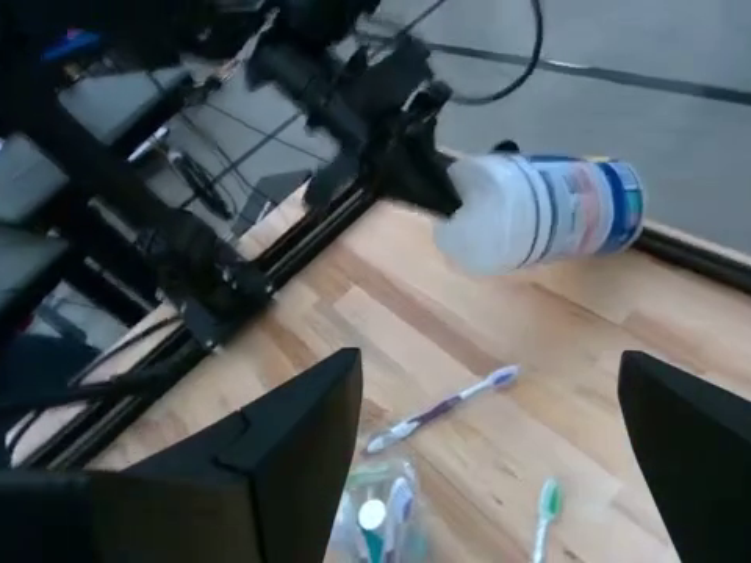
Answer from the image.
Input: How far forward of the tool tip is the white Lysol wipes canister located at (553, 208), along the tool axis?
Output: 14.3 inches
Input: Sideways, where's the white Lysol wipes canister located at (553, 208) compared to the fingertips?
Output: right: 3.4 inches
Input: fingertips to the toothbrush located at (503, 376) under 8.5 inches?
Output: no
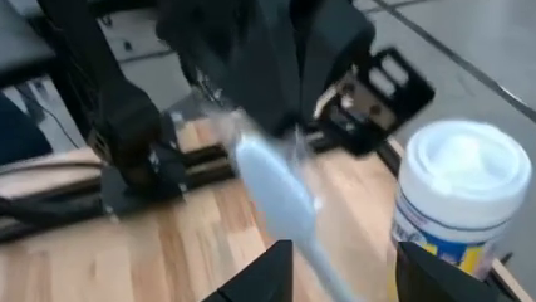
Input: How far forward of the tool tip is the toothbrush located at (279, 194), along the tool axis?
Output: 0.8 inches
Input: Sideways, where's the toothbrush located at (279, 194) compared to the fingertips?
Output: left: 0.8 inches
